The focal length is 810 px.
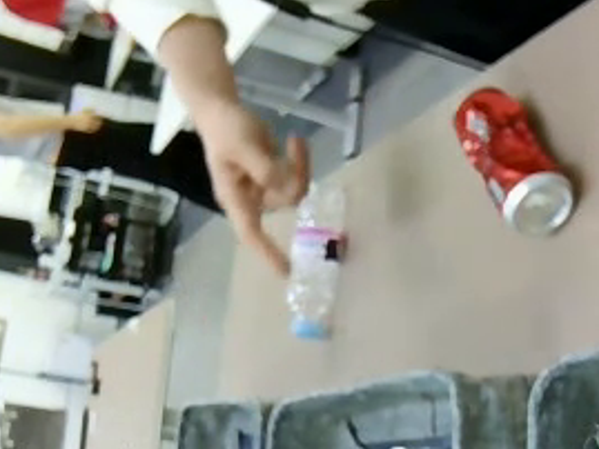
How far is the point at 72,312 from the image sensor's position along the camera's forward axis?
5.50 metres

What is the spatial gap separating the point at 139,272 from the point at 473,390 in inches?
152.90

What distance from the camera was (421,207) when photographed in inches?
29.30

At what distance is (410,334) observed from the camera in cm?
71.9

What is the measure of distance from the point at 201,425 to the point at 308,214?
0.34 metres

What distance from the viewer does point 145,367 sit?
195.5 cm

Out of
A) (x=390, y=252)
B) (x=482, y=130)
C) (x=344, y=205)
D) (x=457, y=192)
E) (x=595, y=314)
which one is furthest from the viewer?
(x=344, y=205)

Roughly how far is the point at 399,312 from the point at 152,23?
0.35m

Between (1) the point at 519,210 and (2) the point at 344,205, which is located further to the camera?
(2) the point at 344,205

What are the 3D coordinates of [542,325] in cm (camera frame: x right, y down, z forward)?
(17.0, 7.0, 55.3)

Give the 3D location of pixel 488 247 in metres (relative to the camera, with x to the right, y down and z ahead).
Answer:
(0.150, 0.018, 0.636)

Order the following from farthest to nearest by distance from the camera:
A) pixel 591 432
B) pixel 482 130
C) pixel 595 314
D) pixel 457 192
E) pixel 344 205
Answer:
1. pixel 344 205
2. pixel 457 192
3. pixel 482 130
4. pixel 595 314
5. pixel 591 432

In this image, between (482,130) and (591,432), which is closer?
(591,432)

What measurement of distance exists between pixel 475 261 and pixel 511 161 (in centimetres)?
11.9

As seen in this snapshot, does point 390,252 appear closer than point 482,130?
No

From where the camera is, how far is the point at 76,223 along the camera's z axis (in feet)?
13.56

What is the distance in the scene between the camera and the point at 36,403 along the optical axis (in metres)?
5.24

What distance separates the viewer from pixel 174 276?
435.8cm

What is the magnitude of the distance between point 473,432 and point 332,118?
9.359 feet

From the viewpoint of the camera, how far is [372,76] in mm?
3208

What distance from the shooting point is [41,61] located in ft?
17.64

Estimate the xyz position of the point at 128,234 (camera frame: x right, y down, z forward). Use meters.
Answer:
(-0.885, 0.048, 4.153)

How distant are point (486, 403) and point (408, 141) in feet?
1.17
